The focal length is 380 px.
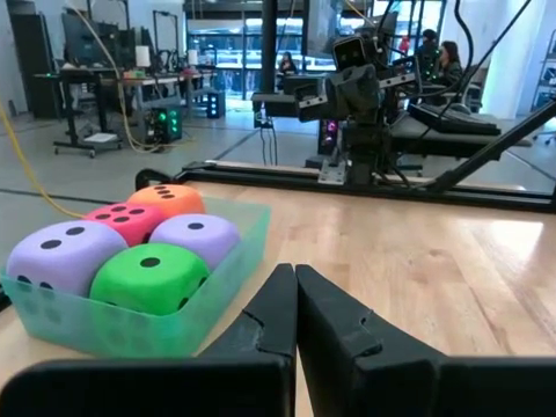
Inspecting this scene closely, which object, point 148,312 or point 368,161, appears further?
point 368,161

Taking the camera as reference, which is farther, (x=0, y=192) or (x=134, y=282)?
(x=0, y=192)

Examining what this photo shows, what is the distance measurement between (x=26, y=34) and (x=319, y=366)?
6.030 m

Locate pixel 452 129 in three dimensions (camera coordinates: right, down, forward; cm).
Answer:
(47.3, -21.6, 104.3)

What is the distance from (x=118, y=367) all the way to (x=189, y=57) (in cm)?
551.3

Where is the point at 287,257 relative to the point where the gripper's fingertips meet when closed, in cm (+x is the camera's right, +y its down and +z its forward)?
(0.8, 4.5, 39.2)

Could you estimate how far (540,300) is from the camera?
434 mm

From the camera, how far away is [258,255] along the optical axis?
0.467 meters

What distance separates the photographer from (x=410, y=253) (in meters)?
0.529

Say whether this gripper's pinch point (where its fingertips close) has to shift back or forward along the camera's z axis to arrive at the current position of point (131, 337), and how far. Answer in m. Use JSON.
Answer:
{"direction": "forward", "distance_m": 0.175}

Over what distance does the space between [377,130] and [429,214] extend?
17.7 cm

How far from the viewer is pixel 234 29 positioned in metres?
5.028

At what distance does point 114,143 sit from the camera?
427.9 centimetres

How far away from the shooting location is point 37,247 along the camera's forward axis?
307 mm

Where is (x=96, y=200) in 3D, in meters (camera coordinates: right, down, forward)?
(-1.417, -0.059, 2.854)

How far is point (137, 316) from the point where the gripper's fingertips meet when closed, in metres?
0.204

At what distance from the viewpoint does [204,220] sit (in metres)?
0.400

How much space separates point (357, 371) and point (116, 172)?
3.890 m

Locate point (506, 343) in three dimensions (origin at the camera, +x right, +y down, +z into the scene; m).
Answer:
(0.217, 0.128, 0.363)

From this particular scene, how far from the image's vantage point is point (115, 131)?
4697mm

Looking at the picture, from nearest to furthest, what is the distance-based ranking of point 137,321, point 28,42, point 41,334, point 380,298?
point 137,321, point 41,334, point 380,298, point 28,42

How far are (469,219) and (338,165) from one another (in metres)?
0.301

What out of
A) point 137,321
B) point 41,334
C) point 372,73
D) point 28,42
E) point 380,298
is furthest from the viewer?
point 28,42

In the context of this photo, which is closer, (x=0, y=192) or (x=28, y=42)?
(x=0, y=192)

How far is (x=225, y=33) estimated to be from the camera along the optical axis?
16.547 feet

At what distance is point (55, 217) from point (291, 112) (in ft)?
7.215

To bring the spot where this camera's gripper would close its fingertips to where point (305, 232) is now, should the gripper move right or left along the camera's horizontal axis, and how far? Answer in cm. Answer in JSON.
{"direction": "right", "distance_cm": 3.6}
